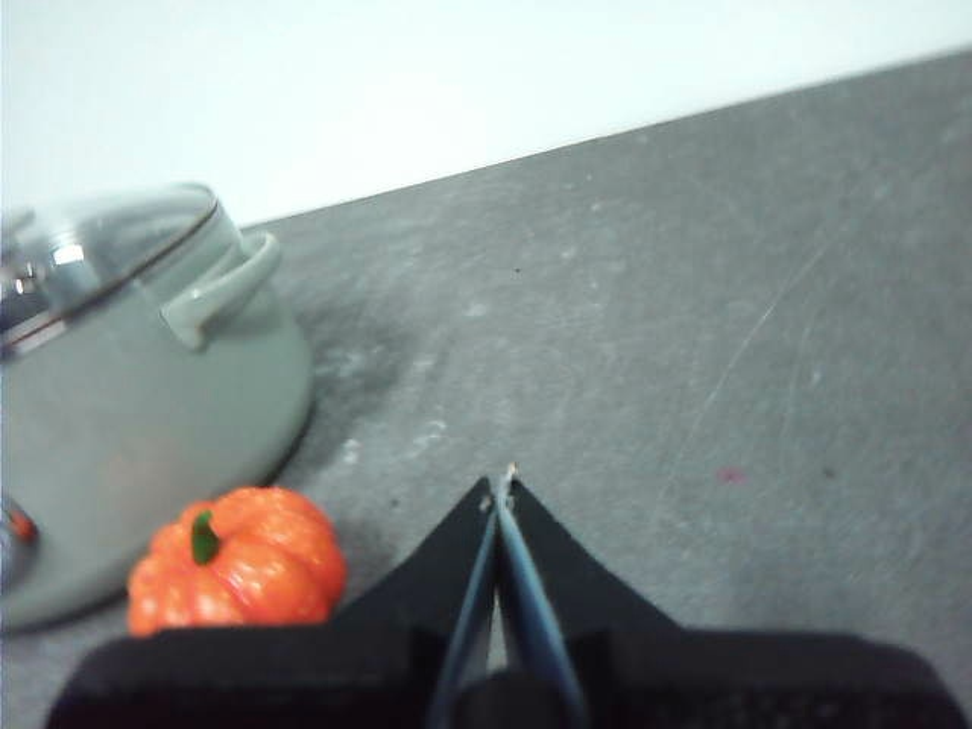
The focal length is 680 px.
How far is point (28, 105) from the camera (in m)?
0.831
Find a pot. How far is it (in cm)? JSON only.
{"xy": [157, 360], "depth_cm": 30.8}
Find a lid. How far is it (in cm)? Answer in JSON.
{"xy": [69, 254], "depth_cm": 44.5}
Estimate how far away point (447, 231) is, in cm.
63.6
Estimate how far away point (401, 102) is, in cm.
76.3
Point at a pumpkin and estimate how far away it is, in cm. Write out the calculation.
Pixel: (248, 558)
Edge pixels: (137, 564), (339, 550)
Size in the image = √((339 - 137)² + (564 - 550)²) = 202 px
True size ≈ 8.0 cm
Distance from the camera = focal length · true size / size in the image = 680 · 8.0 / 202 = 26.9 cm
